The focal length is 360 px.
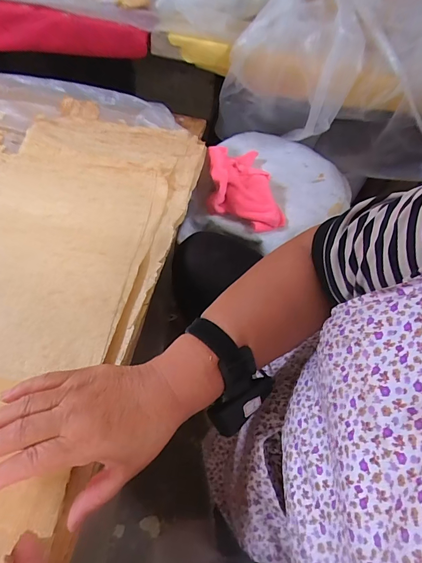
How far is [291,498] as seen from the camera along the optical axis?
0.994 feet

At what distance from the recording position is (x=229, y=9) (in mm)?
661

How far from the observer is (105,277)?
0.456 metres

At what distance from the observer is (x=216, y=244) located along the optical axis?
52.2cm

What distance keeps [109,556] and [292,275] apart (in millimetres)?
694

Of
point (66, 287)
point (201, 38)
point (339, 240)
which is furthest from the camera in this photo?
point (201, 38)

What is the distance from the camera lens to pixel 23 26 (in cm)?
73.6

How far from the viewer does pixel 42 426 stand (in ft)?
0.900

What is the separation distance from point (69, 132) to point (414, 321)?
0.638 meters

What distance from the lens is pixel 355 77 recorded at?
632 millimetres

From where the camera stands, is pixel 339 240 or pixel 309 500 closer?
pixel 309 500

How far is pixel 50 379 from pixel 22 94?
66.2cm

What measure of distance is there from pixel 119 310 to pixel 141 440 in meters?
0.178

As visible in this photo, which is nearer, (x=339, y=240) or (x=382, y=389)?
(x=382, y=389)

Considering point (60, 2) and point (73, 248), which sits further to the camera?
point (60, 2)

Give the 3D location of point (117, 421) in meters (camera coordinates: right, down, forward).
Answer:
(-0.075, 0.112, 0.287)

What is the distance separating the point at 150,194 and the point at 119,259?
0.452ft

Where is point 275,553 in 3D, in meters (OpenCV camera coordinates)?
(0.060, 0.255, 0.338)

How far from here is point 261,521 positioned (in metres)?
0.351

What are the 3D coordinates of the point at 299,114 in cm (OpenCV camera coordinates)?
(18.3, -34.6, 74.6)

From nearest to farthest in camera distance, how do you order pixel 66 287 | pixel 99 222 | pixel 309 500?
pixel 309 500, pixel 66 287, pixel 99 222

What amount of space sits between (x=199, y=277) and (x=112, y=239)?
0.438ft

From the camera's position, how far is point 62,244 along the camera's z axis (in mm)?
484
